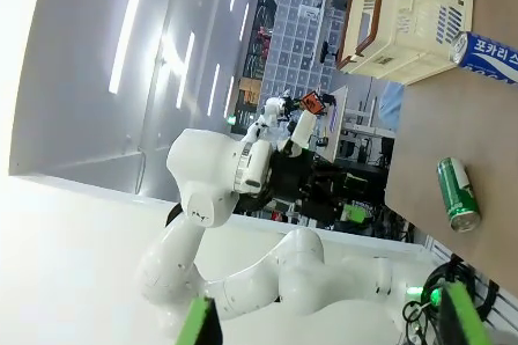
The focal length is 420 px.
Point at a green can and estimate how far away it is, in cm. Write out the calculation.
Position in the image: (459, 195)
Edge pixels: (443, 199), (472, 189)
Span in the image = sqrt((472 - 443)**2 + (199 - 189)**2) = 31 px
Real span ~ 4.9 cm
Distance from the camera = focal length * real span / span in the image = 420 * 4.9 / 31 = 66.4 cm
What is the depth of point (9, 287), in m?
1.832
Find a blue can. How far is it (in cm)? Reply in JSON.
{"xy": [501, 59], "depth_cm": 48.7}
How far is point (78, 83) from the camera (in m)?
2.399
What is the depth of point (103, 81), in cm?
278.3
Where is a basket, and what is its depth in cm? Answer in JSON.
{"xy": [413, 7], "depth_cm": 73.2}
